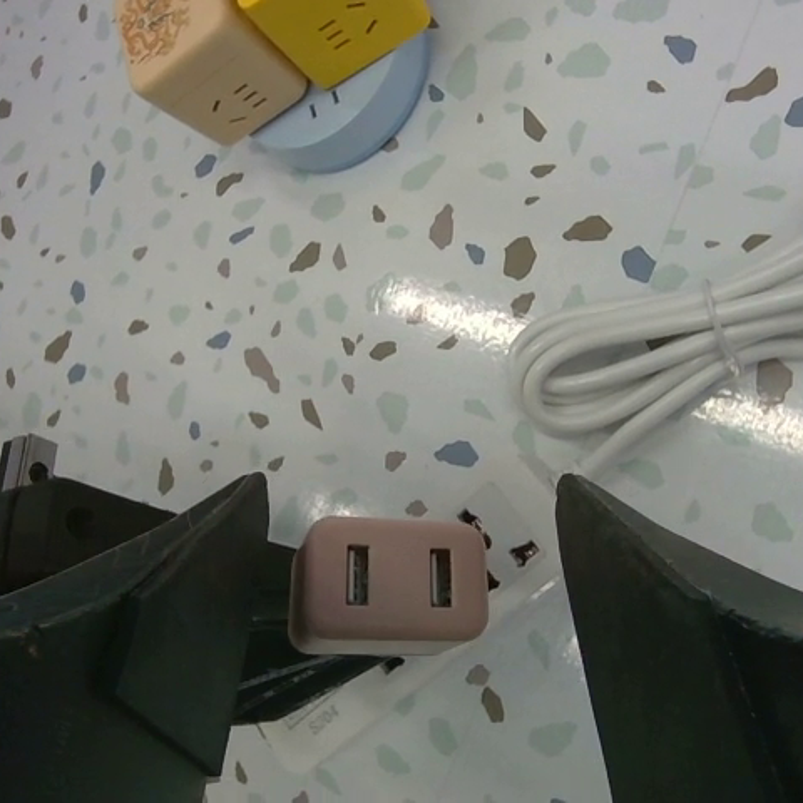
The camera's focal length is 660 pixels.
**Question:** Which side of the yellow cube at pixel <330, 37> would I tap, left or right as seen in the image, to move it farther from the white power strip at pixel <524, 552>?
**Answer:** right

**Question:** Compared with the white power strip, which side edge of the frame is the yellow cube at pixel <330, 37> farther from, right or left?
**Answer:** right

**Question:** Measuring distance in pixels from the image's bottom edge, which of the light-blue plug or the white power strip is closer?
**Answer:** the white power strip

